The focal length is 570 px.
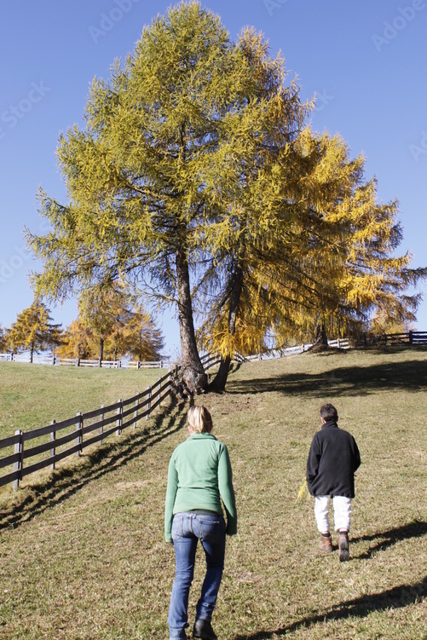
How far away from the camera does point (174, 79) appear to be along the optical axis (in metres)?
19.6

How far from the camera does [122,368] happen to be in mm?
40874

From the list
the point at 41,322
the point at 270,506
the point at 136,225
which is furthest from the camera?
the point at 41,322

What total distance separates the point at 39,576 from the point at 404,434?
32.8ft

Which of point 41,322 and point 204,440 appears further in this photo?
point 41,322

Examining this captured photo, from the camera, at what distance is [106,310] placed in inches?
799

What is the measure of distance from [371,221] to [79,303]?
16277mm

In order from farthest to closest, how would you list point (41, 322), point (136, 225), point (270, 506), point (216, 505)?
point (41, 322) → point (136, 225) → point (270, 506) → point (216, 505)

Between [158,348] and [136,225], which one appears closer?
[136,225]

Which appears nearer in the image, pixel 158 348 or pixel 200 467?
pixel 200 467

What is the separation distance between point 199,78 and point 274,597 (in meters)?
17.4

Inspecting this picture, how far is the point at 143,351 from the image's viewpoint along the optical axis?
55859 millimetres

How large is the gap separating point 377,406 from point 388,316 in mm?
12687

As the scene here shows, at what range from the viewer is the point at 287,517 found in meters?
8.92

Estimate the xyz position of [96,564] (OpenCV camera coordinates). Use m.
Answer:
(-1.46, 3.05, 7.43)

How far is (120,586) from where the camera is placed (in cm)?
667

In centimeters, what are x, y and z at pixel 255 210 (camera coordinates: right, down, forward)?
(128, -336, 1736)

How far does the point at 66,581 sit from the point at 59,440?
541 cm

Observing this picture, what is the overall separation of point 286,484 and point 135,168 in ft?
38.7

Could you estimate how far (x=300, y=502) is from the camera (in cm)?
972

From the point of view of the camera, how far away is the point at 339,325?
70.2 feet

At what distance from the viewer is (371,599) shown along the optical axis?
231 inches

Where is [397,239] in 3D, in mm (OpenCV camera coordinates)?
(9857, -4349, 30272)
